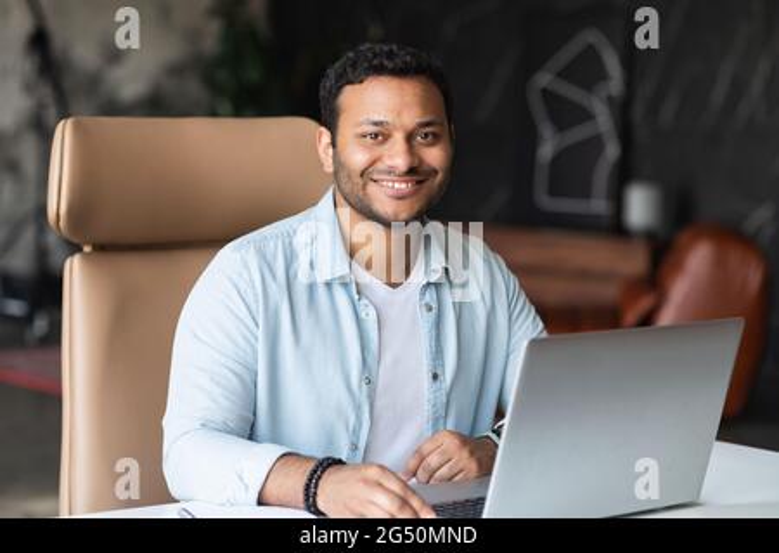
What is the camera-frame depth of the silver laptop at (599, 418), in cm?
178.1
